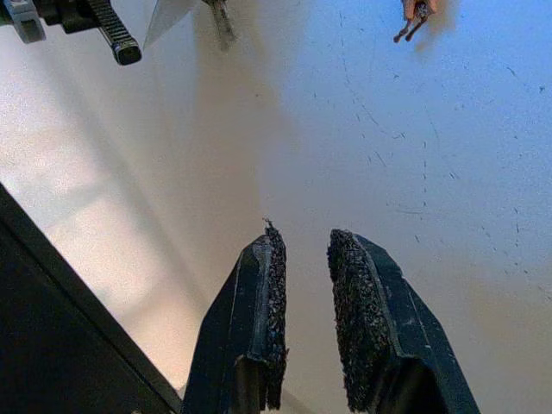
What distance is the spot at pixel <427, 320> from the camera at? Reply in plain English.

Measured from the camera, the spot at pixel <427, 320> is 2.9 inches away.

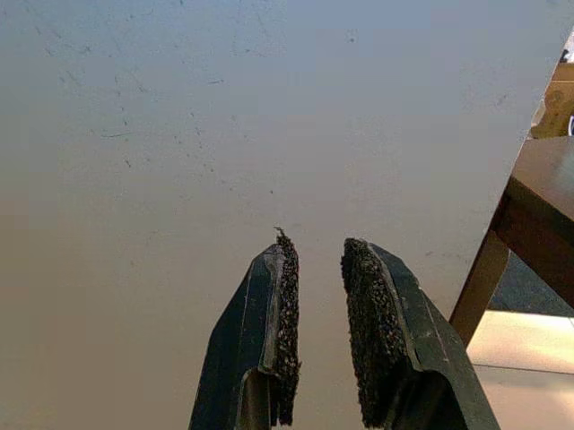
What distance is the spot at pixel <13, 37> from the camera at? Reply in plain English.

Measured from the camera, the spot at pixel <13, 37> is 10.0 inches away.

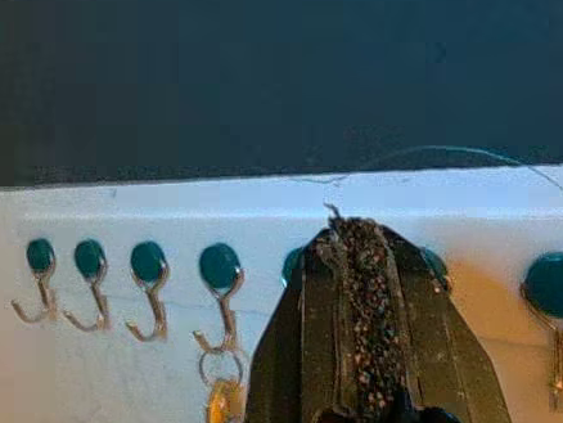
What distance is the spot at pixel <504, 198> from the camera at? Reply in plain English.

Measured from the camera, the spot at pixel <504, 198> is 5.6 inches away.

